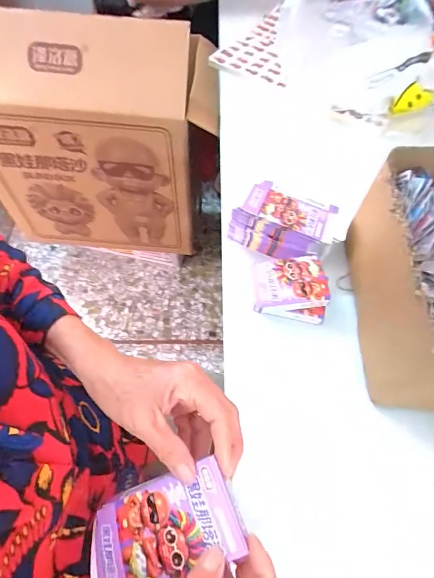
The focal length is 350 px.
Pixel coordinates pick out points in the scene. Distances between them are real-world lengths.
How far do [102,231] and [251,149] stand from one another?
19.05 inches

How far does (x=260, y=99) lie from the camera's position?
0.756 meters

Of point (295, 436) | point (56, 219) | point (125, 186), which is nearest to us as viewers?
point (295, 436)

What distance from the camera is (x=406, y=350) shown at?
1.084 feet

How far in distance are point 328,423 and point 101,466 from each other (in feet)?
0.891

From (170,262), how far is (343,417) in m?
0.905

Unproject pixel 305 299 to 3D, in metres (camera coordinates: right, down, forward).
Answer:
(0.110, 0.014, 0.434)

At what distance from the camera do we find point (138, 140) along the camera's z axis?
0.748 metres

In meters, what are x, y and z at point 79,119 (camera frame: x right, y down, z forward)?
(-0.278, -0.342, 0.709)

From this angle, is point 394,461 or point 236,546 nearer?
point 236,546

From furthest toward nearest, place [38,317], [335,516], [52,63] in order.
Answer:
1. [52,63]
2. [335,516]
3. [38,317]

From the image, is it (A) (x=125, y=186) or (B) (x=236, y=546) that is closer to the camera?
(B) (x=236, y=546)

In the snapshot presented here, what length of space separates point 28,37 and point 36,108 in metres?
0.118

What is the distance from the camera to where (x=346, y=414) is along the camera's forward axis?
439 millimetres

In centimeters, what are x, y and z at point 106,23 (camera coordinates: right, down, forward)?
(-20.0, -48.3, 63.8)

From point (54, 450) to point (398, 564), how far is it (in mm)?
353

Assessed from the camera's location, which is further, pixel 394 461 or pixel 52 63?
pixel 52 63

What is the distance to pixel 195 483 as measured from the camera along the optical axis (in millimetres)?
258

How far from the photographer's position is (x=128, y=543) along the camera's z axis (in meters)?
0.260

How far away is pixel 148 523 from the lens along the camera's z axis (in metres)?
0.260

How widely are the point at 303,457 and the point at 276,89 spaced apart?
680mm

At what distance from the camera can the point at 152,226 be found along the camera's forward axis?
998mm

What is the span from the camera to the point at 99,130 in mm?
730
